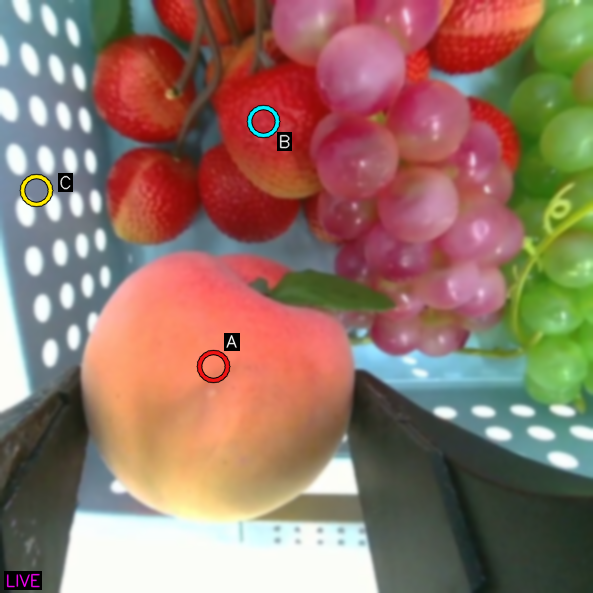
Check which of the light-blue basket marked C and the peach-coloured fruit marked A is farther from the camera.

The light-blue basket.

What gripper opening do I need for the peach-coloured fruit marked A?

2.6 inches.

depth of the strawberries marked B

5.4 inches.

